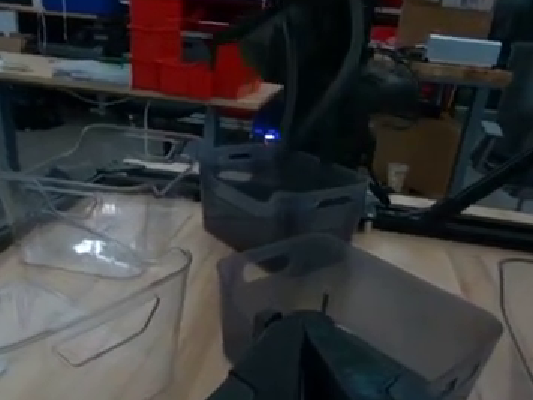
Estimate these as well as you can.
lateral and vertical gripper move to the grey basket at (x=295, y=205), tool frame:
right 2.1 cm, down 6.3 cm
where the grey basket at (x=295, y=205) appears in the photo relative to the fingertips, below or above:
above
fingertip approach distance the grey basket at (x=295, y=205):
38.4 cm
